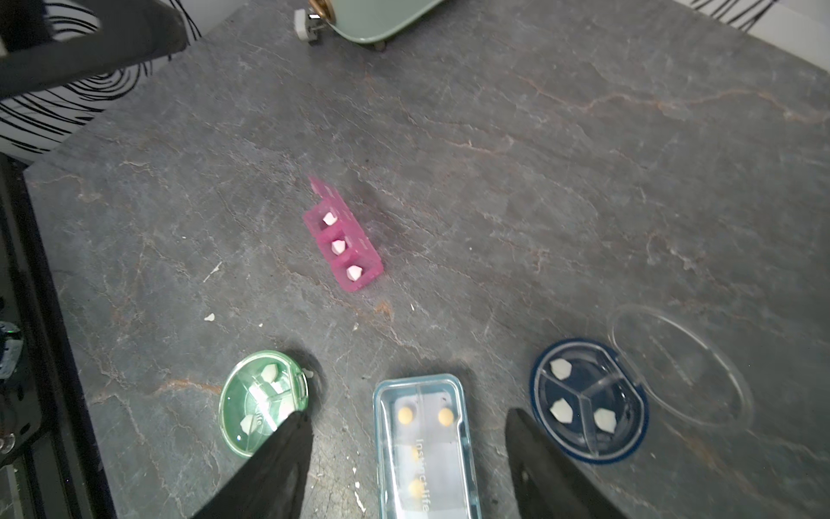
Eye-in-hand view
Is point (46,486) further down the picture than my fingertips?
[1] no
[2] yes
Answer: [2]
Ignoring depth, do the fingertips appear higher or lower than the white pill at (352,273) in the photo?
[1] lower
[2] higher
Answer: [1]
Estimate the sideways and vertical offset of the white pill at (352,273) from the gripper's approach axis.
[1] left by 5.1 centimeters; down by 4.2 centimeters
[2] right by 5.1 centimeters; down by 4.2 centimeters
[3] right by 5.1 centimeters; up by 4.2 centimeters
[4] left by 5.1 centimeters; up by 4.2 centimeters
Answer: [1]
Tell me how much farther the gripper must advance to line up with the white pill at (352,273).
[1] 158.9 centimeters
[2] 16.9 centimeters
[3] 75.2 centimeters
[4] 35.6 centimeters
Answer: [2]
